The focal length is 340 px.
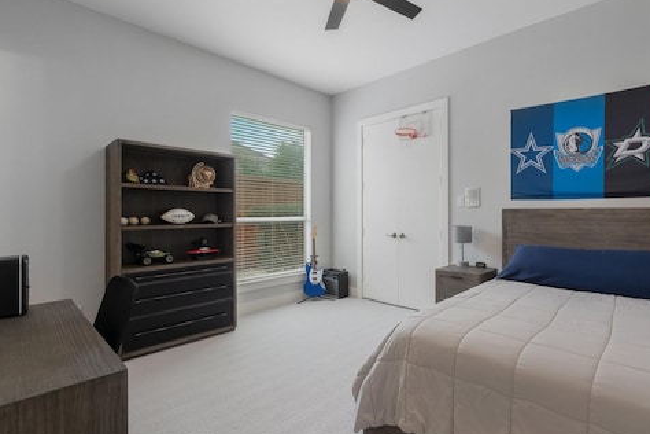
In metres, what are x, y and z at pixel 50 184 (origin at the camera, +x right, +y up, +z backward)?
(-2.11, 0.25, -2.90)

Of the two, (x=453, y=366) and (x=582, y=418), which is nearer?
(x=582, y=418)

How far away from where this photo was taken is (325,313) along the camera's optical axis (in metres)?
3.95

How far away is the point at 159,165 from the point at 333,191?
89.5 inches

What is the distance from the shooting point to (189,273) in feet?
10.7

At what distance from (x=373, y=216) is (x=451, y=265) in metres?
1.27

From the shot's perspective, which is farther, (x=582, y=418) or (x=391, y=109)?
(x=391, y=109)

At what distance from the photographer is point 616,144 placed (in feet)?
8.09

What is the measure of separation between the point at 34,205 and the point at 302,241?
2.72m

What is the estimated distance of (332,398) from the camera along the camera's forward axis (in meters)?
2.17

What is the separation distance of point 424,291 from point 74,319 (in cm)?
323

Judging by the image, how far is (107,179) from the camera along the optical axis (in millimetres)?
3096

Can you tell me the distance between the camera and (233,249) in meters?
3.57

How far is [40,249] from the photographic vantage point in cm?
286

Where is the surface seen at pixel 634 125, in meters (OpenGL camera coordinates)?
(2.39, 0.70, -2.38)

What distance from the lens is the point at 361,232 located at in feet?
14.9

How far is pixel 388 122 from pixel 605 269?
2.78 meters

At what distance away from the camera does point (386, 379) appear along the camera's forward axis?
1567 mm

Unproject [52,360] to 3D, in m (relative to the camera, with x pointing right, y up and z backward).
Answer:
(-0.76, -0.41, -1.05)

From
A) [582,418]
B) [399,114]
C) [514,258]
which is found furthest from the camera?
[399,114]

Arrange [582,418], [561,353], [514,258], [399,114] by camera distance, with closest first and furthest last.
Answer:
[582,418], [561,353], [514,258], [399,114]

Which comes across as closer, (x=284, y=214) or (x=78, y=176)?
(x=78, y=176)

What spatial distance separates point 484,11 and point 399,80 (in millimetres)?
1372
